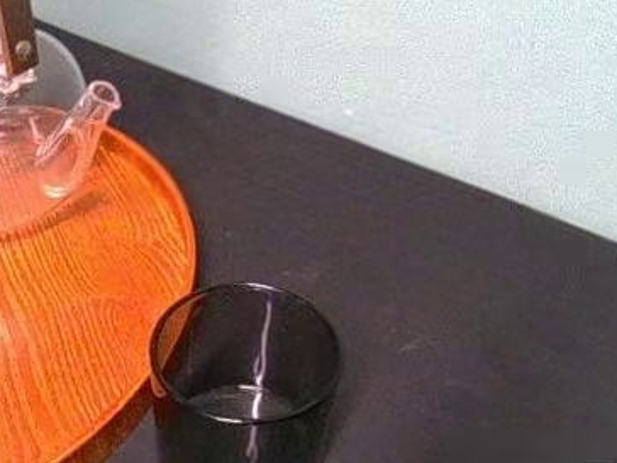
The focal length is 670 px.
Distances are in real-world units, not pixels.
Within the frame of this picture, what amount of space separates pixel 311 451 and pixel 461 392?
0.307ft

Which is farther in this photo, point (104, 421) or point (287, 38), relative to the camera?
point (287, 38)

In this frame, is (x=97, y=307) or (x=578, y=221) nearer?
(x=97, y=307)

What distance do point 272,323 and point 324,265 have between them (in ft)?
0.319

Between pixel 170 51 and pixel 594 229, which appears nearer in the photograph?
pixel 594 229

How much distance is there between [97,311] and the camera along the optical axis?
30.5 centimetres

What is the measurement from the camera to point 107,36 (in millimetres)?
558

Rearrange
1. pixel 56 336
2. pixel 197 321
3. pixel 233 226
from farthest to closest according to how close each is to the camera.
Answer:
pixel 233 226, pixel 56 336, pixel 197 321

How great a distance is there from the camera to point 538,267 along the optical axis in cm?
36.9

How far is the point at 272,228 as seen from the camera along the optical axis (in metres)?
0.376

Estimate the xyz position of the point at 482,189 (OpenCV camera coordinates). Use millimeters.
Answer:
(106, -25, 431)

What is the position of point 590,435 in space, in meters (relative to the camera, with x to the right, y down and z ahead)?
(0.117, 0.085, 0.282)

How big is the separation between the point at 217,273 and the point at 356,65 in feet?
0.582

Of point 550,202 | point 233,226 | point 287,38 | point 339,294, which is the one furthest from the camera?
point 287,38

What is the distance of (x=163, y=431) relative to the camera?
0.226 m

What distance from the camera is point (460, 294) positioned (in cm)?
34.5

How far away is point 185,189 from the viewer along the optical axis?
0.399 metres

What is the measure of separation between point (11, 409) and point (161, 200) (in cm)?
15.7

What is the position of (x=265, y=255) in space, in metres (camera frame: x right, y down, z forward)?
(-0.023, 0.013, 0.355)

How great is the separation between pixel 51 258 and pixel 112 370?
8.6 cm

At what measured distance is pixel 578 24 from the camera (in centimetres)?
35.8

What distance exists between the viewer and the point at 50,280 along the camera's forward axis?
318 millimetres

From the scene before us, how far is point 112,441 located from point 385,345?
132 millimetres
